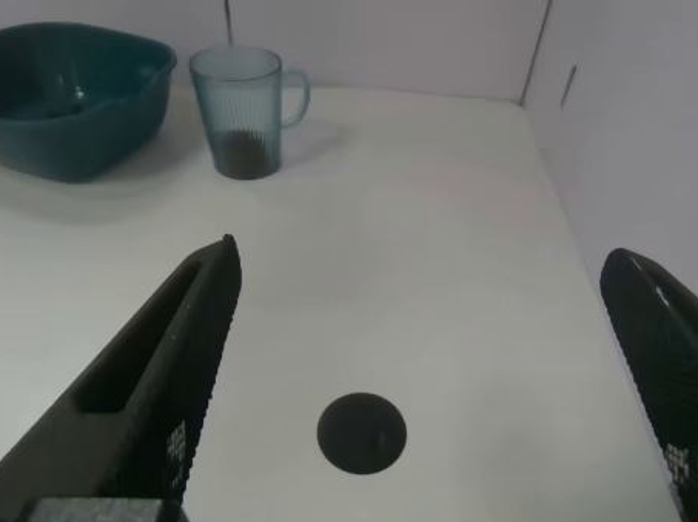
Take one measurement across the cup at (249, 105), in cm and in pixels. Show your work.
Actual size ≈ 12.8 cm
Endpoints: (249, 48), (249, 179)
Size in pixels = 179 − 48 = 131 px
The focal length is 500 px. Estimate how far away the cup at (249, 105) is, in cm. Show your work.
Depth = focal length × actual size / size in pixels = 500 × 12.8 / 131 = 48.9 cm
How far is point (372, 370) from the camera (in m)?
0.362
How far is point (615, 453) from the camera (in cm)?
33.1
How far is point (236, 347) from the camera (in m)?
0.366
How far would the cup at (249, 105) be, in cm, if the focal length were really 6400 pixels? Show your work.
Depth = focal length × actual size / size in pixels = 6400 × 12.8 / 131 = 625.3 cm
